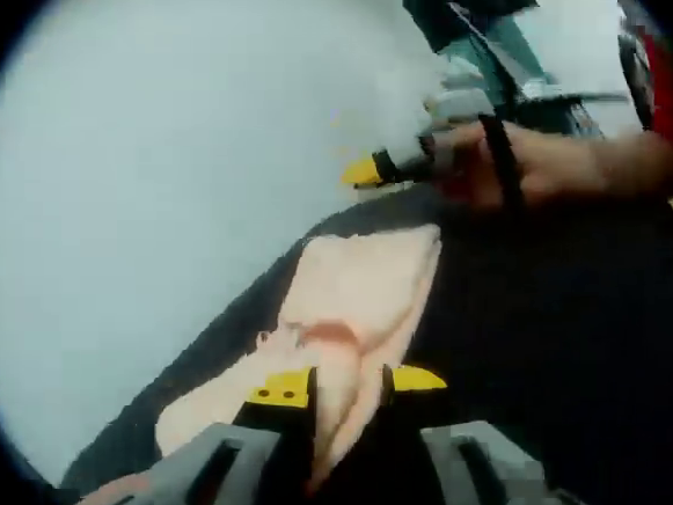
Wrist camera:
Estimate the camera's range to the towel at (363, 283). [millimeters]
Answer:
Roughly 227 mm.
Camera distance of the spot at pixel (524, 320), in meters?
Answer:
Roughly 0.117 m.
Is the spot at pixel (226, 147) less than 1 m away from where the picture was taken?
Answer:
Yes.
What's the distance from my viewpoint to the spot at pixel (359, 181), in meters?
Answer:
Roughly 0.258 m.
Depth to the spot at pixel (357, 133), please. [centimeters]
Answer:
Roughly 90.4 cm.
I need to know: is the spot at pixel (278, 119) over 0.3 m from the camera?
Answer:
Yes.
